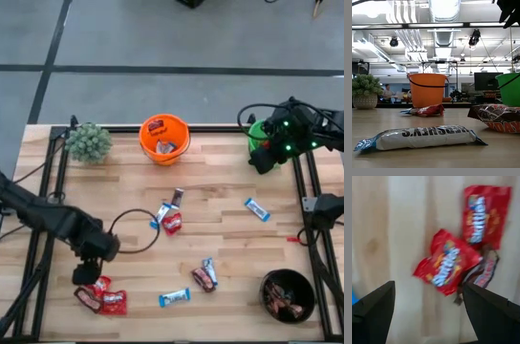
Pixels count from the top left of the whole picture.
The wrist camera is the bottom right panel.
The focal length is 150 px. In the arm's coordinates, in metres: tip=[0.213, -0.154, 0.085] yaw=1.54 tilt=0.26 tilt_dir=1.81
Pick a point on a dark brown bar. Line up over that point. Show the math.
Dark brown bar: pixel (484, 271)
Going straight down, the gripper lands at: (406, 257)
Error right in the image ~ 0.097 m
Error up in the image ~ -0.019 m
Image right, in the arm's axes = (cos(yaw), sin(yaw)) = (cos(1.54), sin(1.54)) = (0.031, 1.000)
Image up, in the arm's axes = (-sin(yaw), cos(yaw)) = (-1.000, 0.031)
Move = error right * image right + error up * image up = 0.097 * (0.031, 1.000) + (-0.019) * (-1.000, 0.031) = (0.022, 0.096) m
Target = tip + move = (0.213, -0.154) + (0.022, 0.096) = (0.235, -0.058) m
Distance to move = sqrt(0.022**2 + 0.096**2) = 0.098 m
Lined up already (within 0.02 m)? 0.098 >= 0.02, so no
